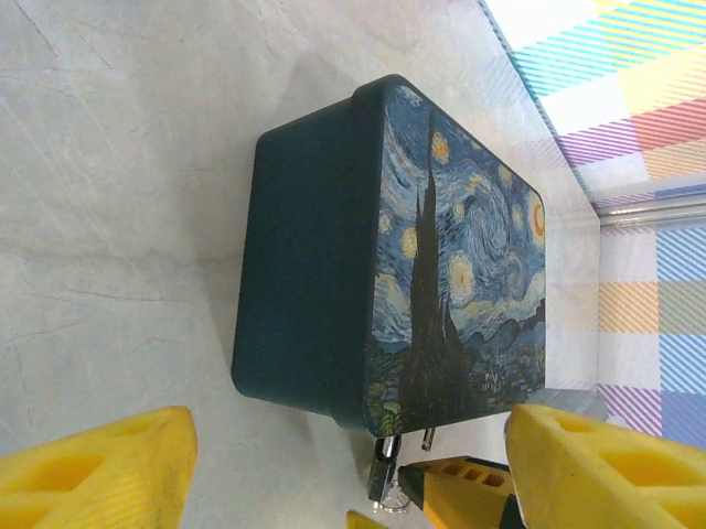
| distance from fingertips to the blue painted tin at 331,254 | 7 cm |
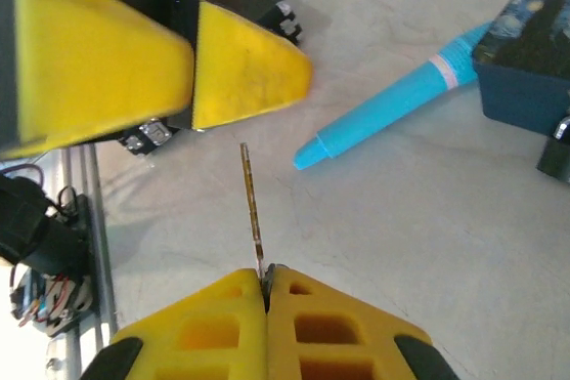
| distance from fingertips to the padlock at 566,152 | 30 cm |
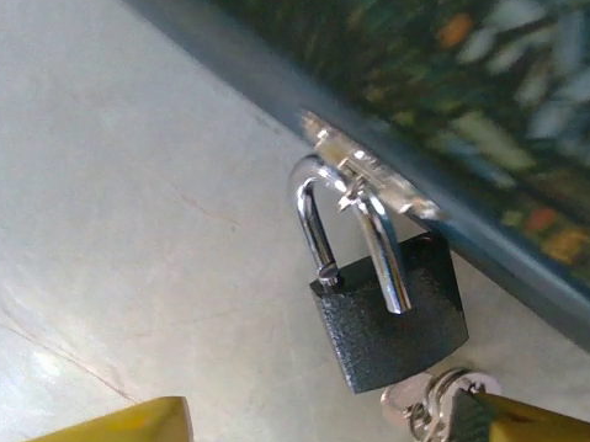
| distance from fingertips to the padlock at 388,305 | 3 cm |
